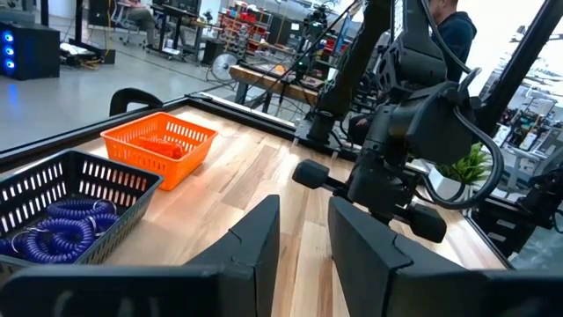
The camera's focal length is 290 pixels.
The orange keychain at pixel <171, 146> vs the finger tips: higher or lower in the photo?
higher

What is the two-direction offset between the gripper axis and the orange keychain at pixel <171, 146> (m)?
0.196 m to the left; 0.080 m down

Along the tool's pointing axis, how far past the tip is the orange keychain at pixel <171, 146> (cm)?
34.8 cm

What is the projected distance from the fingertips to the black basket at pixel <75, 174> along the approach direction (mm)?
206 mm

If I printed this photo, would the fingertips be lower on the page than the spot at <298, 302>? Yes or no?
no

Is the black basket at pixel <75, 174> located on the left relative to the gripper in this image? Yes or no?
yes

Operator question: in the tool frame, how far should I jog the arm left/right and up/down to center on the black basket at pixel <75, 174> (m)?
0.254 m to the left; 0.071 m down

